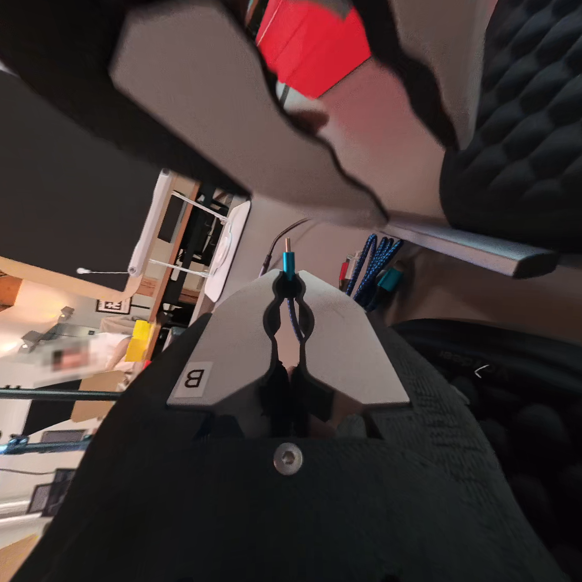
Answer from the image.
Seen from the camera, of the spot at <75, 291> and the spot at <356, 261> the further one is the spot at <75, 291>.
Out of the spot at <356, 248> and the spot at <490, 217>, closest to the camera is the spot at <490, 217>.
The camera is separated from the spot at <39, 447> by 63 cm.
Going straight from the spot at <117, 167> to the spot at <356, 261> covers 48 cm.
